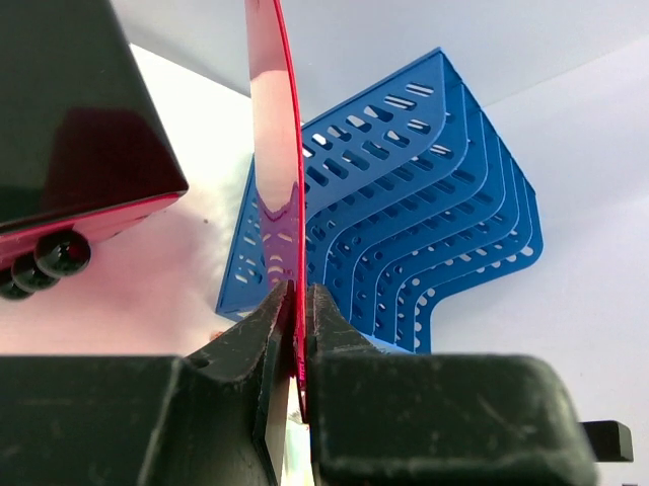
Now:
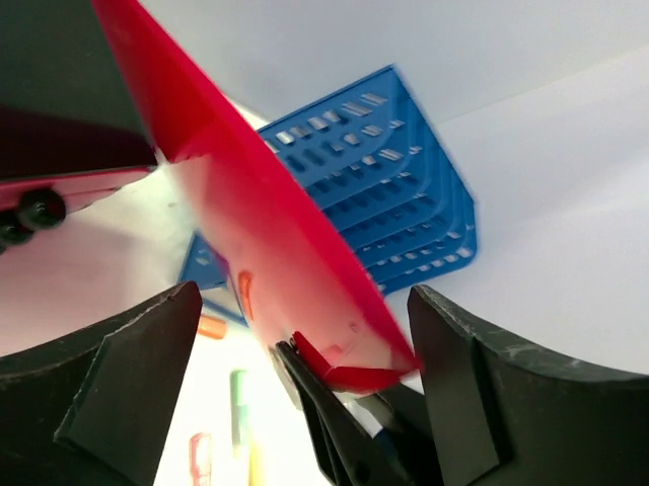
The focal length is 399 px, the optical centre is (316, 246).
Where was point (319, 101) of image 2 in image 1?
[358, 96]
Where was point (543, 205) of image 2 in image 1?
[615, 190]
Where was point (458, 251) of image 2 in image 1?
[522, 250]
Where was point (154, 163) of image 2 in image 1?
[185, 187]
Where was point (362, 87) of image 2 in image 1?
[407, 76]
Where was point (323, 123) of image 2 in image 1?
[365, 120]
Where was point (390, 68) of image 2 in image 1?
[439, 51]
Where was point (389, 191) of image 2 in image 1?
[443, 191]
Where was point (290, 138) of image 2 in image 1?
[328, 139]
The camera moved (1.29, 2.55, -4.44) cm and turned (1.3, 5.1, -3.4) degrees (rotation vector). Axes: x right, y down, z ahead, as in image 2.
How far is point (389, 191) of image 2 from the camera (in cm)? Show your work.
Same point in image 1: (443, 191)
Lens distortion: small
With the camera's turn undone = (443, 191) rotated by (-1.3, -5.1, 3.4) degrees = (407, 208)
Shift in x = 407 - 389 = 18 px
Pixels from centre = 407 - 316 = 91 px
Depth = (focal length · move right - pixels from centre · move ahead) / shift = (399 · 1.29 - 91 · (-4.44)) / 18 = (514.71 - (-404.04)) / 18 = 918.75 / 18 = 51.0 cm
